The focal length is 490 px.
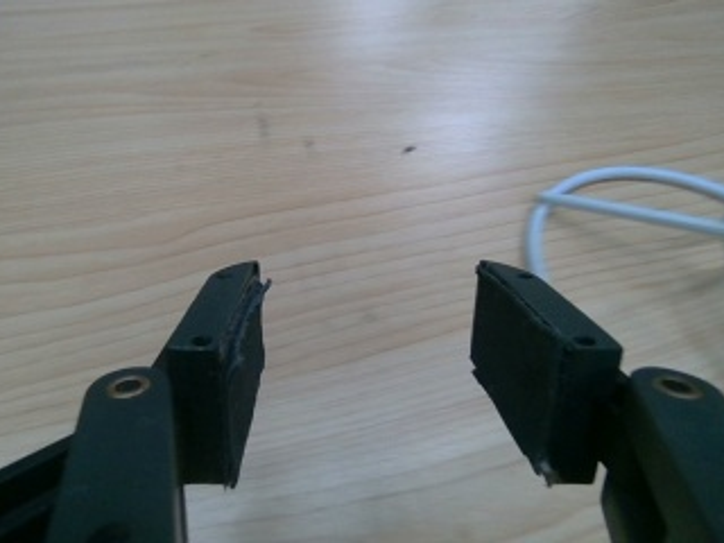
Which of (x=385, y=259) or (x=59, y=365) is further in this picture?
(x=385, y=259)

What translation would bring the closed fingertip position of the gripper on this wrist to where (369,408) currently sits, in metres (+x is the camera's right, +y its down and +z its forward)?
(0.003, 0.037, 0.048)

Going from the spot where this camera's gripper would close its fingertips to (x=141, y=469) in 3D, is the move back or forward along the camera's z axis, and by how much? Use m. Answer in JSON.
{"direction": "back", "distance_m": 0.063}

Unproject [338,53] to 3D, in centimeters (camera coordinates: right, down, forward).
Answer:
(-1.5, -13.1, 29.4)

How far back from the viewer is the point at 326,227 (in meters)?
0.207

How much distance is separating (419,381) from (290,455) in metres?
0.050

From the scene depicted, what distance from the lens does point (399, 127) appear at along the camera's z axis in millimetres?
255

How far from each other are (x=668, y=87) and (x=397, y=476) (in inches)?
11.50

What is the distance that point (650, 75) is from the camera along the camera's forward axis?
0.318 meters

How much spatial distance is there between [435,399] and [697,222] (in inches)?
5.01

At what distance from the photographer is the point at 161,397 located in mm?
63

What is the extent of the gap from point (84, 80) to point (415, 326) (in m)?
0.220

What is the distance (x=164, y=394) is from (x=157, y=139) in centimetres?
19.8

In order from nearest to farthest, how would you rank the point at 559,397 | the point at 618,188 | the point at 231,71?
the point at 559,397
the point at 618,188
the point at 231,71

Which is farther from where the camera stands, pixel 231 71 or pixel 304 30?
pixel 304 30

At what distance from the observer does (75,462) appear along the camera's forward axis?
0.169 ft

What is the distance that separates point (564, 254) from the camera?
215 mm

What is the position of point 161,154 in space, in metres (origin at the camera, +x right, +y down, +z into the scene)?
(-0.094, -0.055, 0.223)

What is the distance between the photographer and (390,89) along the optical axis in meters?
0.277

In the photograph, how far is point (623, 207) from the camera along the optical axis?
0.726ft

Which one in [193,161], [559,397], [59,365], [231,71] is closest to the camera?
[559,397]

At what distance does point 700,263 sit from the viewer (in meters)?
0.221

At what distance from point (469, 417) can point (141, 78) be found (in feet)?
0.781

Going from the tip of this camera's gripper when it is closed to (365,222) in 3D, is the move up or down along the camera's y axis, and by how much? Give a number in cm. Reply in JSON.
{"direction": "up", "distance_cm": 2.8}

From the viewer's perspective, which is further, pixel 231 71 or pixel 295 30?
pixel 295 30

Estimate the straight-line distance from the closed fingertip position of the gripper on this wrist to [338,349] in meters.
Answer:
0.064

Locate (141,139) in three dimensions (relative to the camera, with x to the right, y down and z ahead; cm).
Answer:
(-10.7, -6.4, 22.8)
